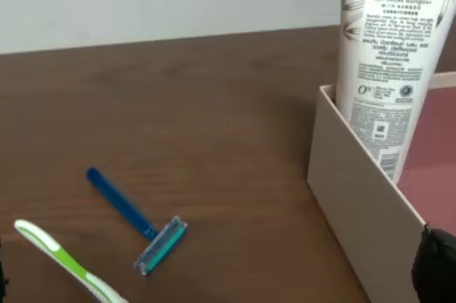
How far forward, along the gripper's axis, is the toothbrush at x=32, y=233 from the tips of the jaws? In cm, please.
approximately 16.3 centimetres

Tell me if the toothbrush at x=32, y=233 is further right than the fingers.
no

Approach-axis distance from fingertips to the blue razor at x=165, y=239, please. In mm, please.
approximately 158 millimetres

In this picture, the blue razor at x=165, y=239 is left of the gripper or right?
left

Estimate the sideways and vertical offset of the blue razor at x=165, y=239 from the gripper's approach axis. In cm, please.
2.5 centimetres left, 14.7 centimetres down

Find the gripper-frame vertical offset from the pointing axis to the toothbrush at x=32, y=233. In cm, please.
14.7 centimetres down

